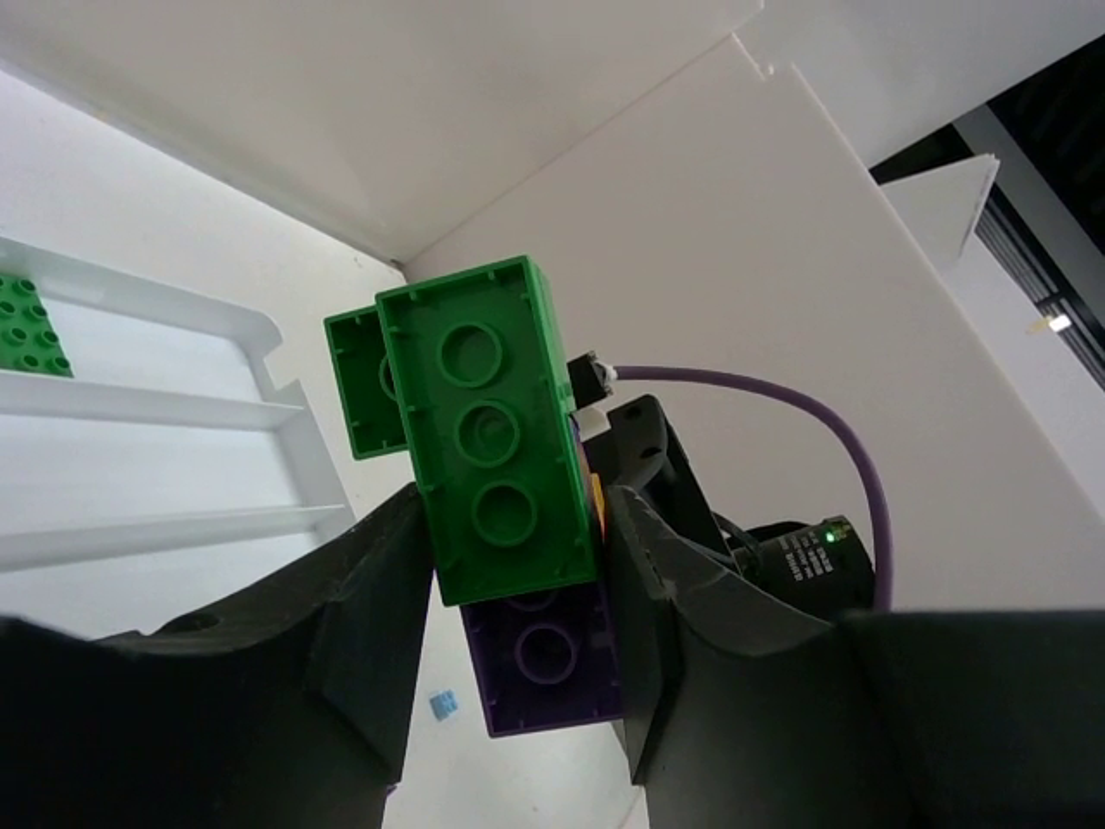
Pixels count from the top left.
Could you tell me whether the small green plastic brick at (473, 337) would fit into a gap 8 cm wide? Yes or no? yes
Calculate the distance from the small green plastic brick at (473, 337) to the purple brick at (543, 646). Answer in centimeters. 6.7 cm
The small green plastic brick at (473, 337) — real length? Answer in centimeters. 6.4 cm
